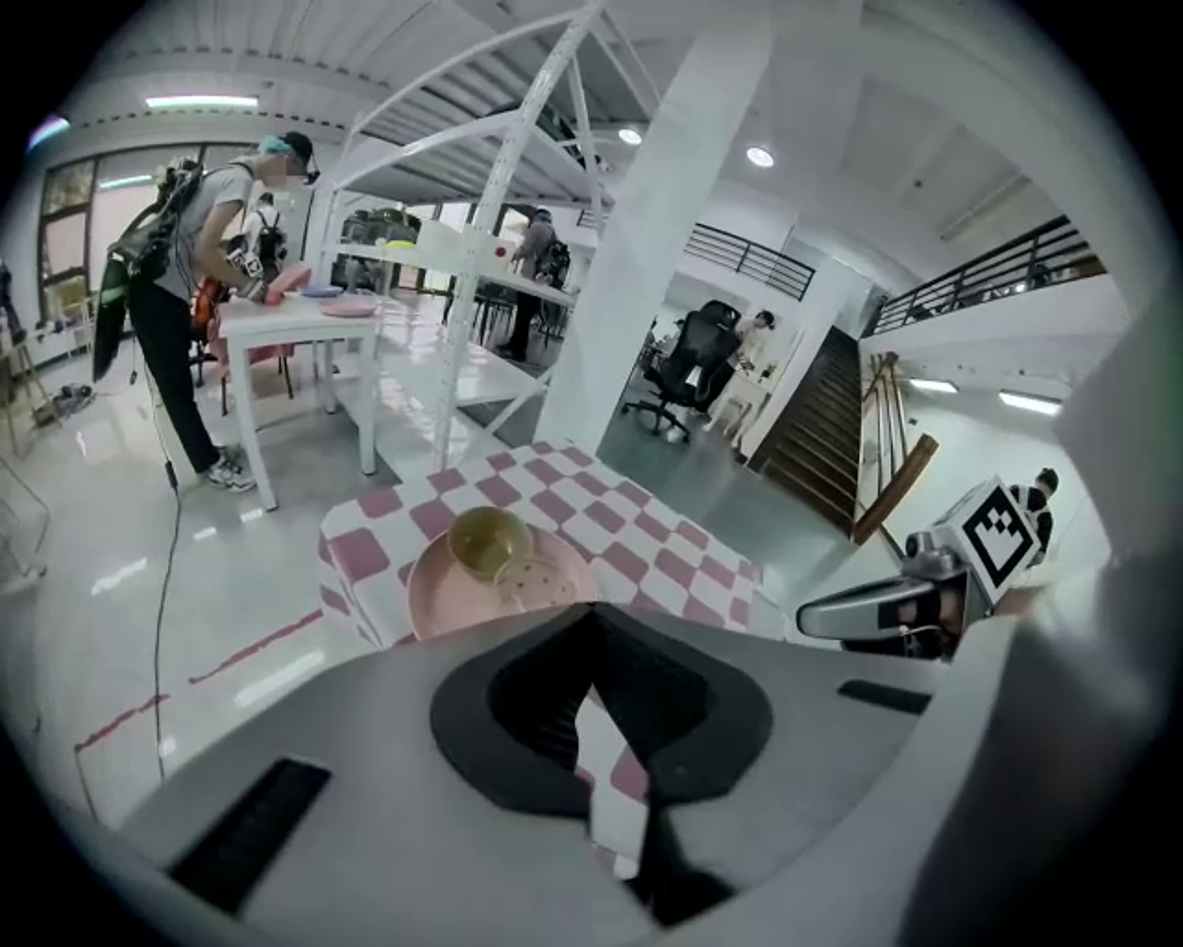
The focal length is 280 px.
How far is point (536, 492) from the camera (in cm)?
56.0
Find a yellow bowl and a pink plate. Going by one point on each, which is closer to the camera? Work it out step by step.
Yellow bowl: pixel (487, 537), depth: about 40.4 cm
Pink plate: pixel (446, 600), depth: about 31.2 cm
Compare the depths: 31.2 < 40.4
Closer: pink plate
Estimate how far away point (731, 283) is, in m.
4.854
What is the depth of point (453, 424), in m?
1.519
